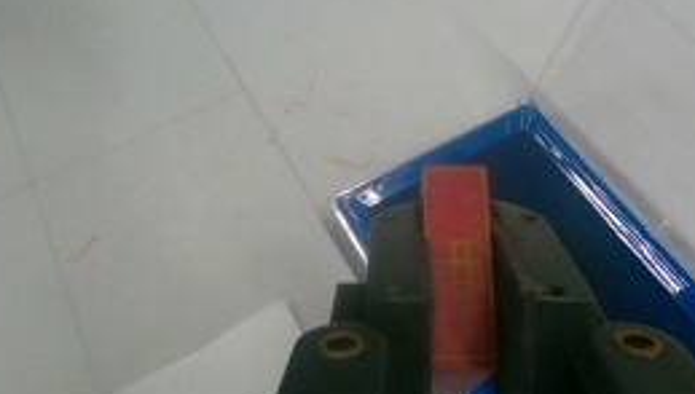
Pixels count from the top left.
<question>Say whether point (x=586, y=113) sits closer to the lens than point (x=197, y=379) does.</question>
<answer>no</answer>
<question>How far is point (x=181, y=213) from where the picture was taken, in metres? Use a full sentence.</question>
<answer>Along the camera's viewing axis, point (x=181, y=213) is 0.227 m out.</answer>
<question>Point (x=154, y=253): more than 0.5 m from the lens or not?</question>
<answer>no</answer>
<question>how far behind point (x=615, y=282), depth-wise, is point (x=216, y=301), in metres? Use a full sentence.</question>
<answer>How much farther point (x=216, y=301) is than point (x=615, y=282) from the camera: 0.031 m.</answer>
<question>Let me know the depth of point (x=44, y=135). (Unit: metres) Use a full sentence.</question>
<answer>In camera coordinates, point (x=44, y=135) has a depth of 0.255 m.</answer>
<question>Checking: how far is point (x=44, y=135) from point (x=181, y=213), in metres? Use a full sentence.</question>
<answer>Measured in 3D, the distance from point (x=44, y=135) to point (x=181, y=213) is 0.076 m.</answer>
